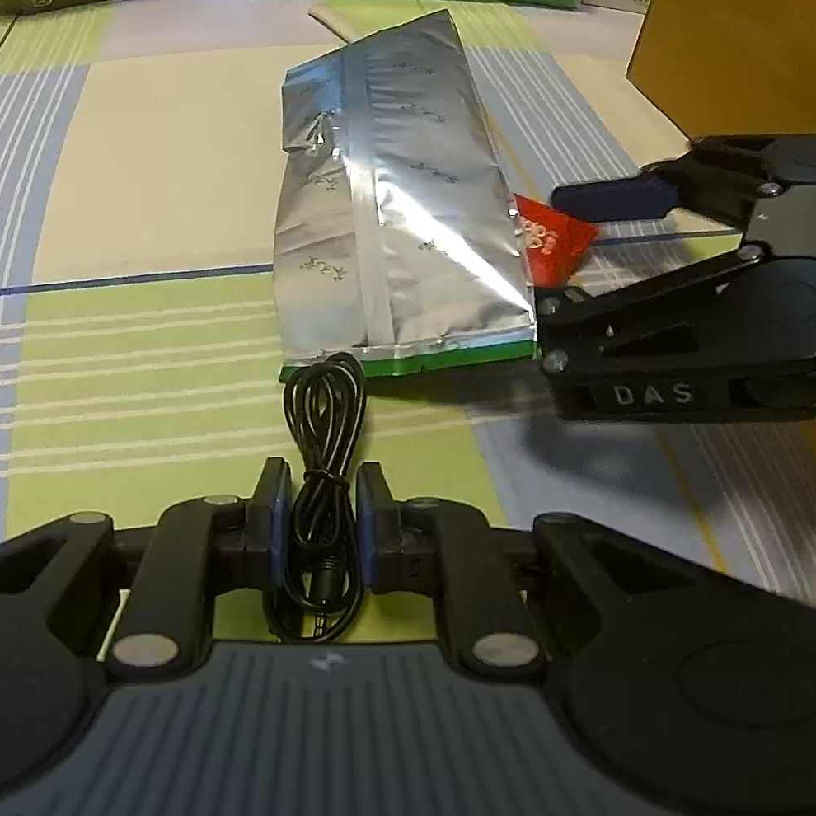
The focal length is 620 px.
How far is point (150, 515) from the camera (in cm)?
16.5
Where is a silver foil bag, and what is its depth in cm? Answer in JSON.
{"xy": [400, 247], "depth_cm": 19.0}
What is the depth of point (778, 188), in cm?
15.9
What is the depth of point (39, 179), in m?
0.25
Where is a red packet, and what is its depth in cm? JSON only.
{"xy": [555, 240], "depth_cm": 22.2}
